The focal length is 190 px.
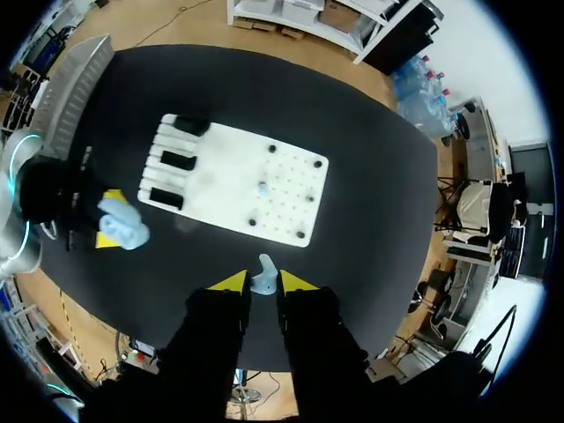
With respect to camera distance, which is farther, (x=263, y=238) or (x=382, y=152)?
(x=382, y=152)

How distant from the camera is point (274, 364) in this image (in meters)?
0.30

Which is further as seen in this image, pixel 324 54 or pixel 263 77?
pixel 324 54

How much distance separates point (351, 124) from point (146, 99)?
1.311ft

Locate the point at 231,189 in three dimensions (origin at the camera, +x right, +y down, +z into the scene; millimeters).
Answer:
(-60, -24, 281)

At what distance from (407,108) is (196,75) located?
5.137 feet

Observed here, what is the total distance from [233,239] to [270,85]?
0.28m

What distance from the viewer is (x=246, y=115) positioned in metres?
0.28

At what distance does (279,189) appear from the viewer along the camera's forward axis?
0.29 meters

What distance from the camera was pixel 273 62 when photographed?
0.29m

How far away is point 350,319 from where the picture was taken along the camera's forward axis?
1.076ft

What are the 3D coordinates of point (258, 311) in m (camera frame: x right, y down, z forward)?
(-0.022, 0.191, 0.297)

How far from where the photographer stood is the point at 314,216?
301 mm

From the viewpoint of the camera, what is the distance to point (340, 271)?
0.32 meters

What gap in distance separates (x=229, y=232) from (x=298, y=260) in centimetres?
12.4

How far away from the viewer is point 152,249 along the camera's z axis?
10.52 inches

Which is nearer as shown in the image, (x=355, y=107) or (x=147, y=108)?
(x=147, y=108)

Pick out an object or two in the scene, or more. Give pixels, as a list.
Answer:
- small pale earbud (266, 271)
